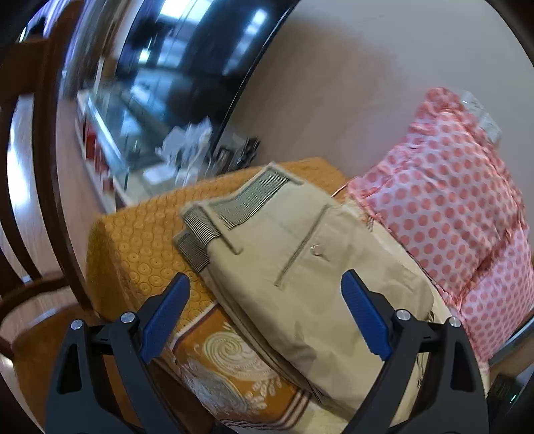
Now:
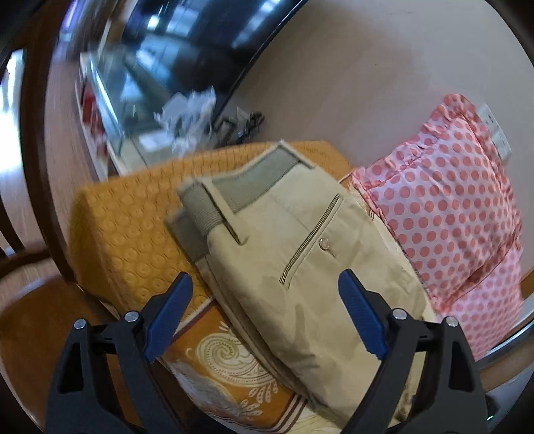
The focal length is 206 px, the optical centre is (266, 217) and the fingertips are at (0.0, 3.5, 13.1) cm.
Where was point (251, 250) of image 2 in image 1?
[247, 258]
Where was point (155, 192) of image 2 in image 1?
[161, 217]
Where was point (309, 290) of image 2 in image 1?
[304, 291]
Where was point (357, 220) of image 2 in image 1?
[348, 225]
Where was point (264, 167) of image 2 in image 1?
[256, 188]
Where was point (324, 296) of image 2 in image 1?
[321, 296]
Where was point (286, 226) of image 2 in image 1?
[279, 237]
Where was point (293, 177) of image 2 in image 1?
[283, 194]
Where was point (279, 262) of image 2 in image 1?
[274, 268]
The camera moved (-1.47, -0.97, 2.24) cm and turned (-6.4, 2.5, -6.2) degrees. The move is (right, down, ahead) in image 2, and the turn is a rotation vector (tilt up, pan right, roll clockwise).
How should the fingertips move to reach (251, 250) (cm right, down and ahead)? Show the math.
Match in image 1: (247, 258)
Lens distortion: small
With the camera's turn undone = (247, 258) rotated by (6.4, -2.5, 6.2) degrees = (235, 232)
Disparity in y = 232 - 250 = -18 px
Pixels from centre = 232 - 217 = 15 px
Depth = (focal length * move down - pixels from centre * move ahead) / disparity = (206 * (-0.97) - 15 * 2.24) / (-18) = (-199.82 - 33.6) / (-18) = -233.42 / (-18) = 13.0 cm
Right of the camera = (x - centre x) * depth / focal length = (251 - 266) * 13.0 / 206 = -0.9 cm
Down from the camera = (y - centre y) * depth / focal length = (250 - 217) * 13.0 / 206 = 2.1 cm
Offset = (right, down, depth) - fingertips = (-0.9, 2.1, 13.0) - (0.0, 3.5, 13.1) = (-0.9, -1.4, -0.1) cm
Would the fingertips close on that exact spot? maybe
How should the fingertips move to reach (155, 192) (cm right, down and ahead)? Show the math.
Match in image 1: (161, 217)
Lens distortion: too large to triangulate
Depth: about 13.9 cm
Right of the camera: about -8.5 cm
Down from the camera: about -1.9 cm
Offset = (right, down, depth) - fingertips = (-8.5, -1.9, 13.9) - (0.0, 3.5, 13.1) = (-8.5, -5.4, 0.8) cm
Would the fingertips close on that exact spot? no
